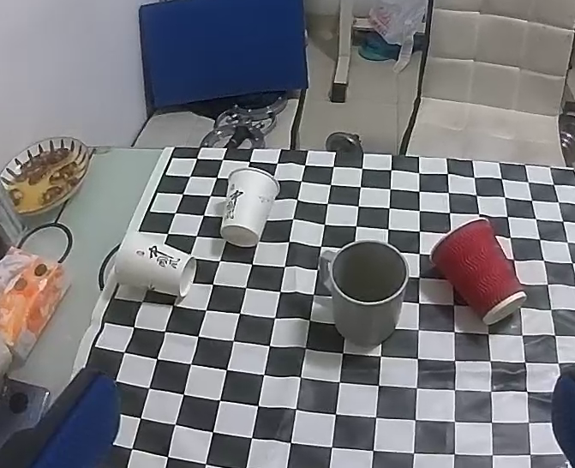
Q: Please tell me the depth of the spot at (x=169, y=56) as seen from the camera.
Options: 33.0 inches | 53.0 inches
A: 53.0 inches
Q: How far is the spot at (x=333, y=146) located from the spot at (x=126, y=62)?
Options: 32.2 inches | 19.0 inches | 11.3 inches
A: 32.2 inches
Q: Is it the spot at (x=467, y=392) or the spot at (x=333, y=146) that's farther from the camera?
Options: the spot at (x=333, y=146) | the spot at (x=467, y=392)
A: the spot at (x=333, y=146)
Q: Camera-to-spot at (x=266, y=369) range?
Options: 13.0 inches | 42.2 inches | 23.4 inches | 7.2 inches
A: 23.4 inches
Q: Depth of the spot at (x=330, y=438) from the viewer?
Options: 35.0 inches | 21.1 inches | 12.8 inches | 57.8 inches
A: 21.1 inches
